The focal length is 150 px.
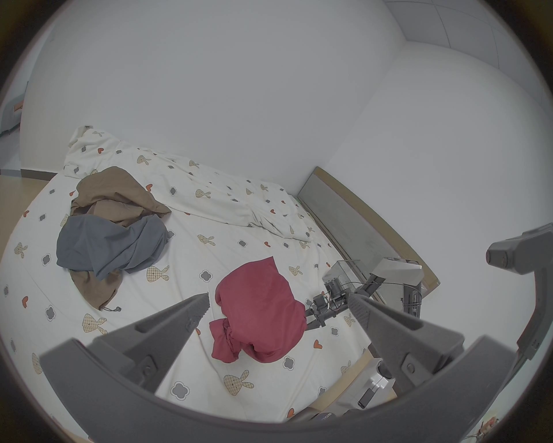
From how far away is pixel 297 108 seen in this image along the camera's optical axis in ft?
3.40

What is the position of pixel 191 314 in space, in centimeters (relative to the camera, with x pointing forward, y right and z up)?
(7.0, -4.9, -5.3)

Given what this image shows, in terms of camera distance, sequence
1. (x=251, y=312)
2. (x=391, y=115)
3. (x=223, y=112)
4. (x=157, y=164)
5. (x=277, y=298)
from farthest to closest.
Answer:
(x=391, y=115) → (x=223, y=112) → (x=157, y=164) → (x=277, y=298) → (x=251, y=312)

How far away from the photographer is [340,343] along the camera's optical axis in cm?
50.3

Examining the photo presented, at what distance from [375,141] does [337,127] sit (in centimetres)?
39.5

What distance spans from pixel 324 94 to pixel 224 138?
93.4cm

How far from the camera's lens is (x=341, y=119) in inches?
48.73

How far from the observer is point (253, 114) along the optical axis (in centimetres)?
94.7

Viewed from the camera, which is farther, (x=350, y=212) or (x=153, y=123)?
(x=350, y=212)

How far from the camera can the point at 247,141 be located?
1.06 metres

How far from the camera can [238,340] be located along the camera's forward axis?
0.30 metres

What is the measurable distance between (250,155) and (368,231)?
110.9cm

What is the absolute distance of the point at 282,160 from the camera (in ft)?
4.32

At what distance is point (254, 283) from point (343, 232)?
3.254 feet

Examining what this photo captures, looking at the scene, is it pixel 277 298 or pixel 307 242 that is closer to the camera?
pixel 277 298

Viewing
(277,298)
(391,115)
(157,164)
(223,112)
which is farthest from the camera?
(391,115)

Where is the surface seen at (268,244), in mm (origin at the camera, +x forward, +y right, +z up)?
(811, -44, -122)

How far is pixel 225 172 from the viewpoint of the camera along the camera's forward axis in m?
1.14

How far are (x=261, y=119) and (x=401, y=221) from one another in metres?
1.32

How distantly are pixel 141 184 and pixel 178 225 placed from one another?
33.1 cm

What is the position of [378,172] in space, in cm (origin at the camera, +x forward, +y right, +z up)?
(112.6, 89.9, 44.2)

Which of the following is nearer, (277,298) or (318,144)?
(277,298)

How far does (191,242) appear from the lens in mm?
559
